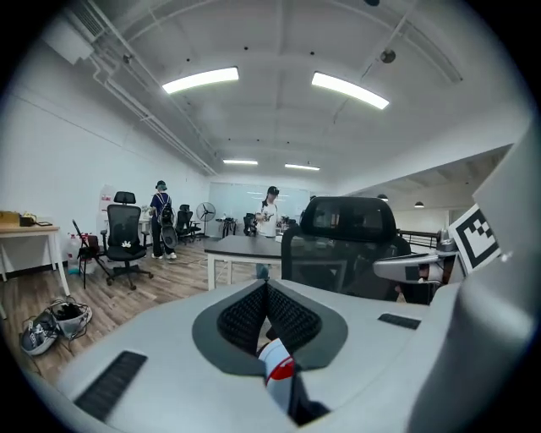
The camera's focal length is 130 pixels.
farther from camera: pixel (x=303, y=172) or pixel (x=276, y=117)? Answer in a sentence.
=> The more distant is pixel (x=303, y=172).
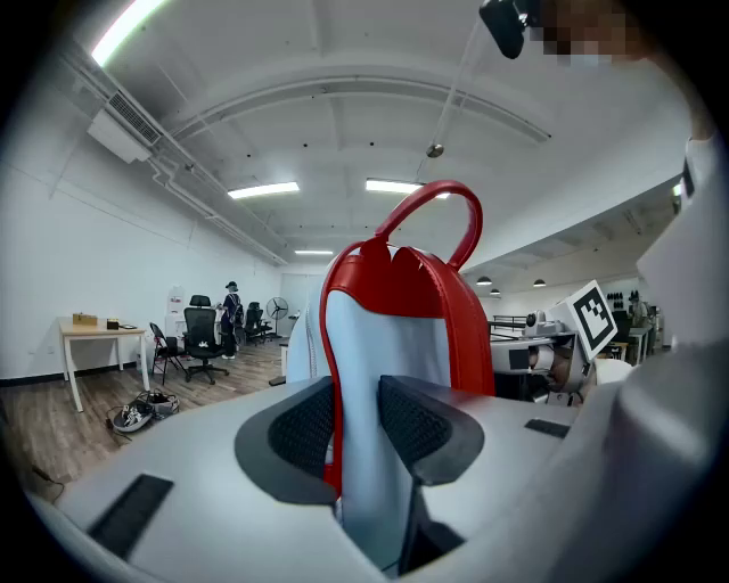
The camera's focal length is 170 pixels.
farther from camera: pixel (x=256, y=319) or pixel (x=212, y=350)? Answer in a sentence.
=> The more distant is pixel (x=256, y=319).
